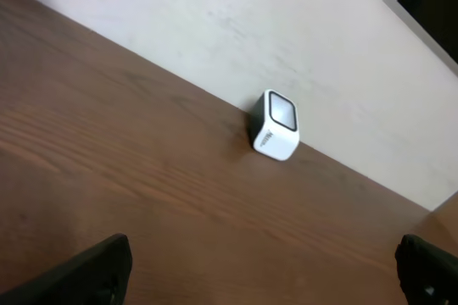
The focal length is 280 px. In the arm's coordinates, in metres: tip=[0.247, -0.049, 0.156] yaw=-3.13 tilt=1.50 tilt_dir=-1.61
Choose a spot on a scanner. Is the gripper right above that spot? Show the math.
Scanner: pixel (276, 126)
Going straight down, the gripper lands: below the picture
Gap right in the picture ~ 0.109 m
Gap up in the picture ~ 0.406 m
Picture right, in the arm's axes = (cos(yaw), sin(yaw)) = (cos(-3.13), sin(-3.13)) = (-1.000, -0.012)
Picture up, in the arm's axes = (-sin(yaw), cos(yaw)) = (0.012, -1.000)
Move = gap right * picture right + gap up * picture up = 0.109 * (-1.000, -0.012) + 0.406 * (0.012, -1.000) = (-0.104, -0.407) m
Target = tip + move = (0.247, -0.049) + (-0.104, -0.407) = (0.143, -0.456) m
Length of the move = sqrt((-0.104)**2 + (-0.407)**2) = 0.420 m
Lined up (within 0.02 m)? 0.420 >= 0.02, so no
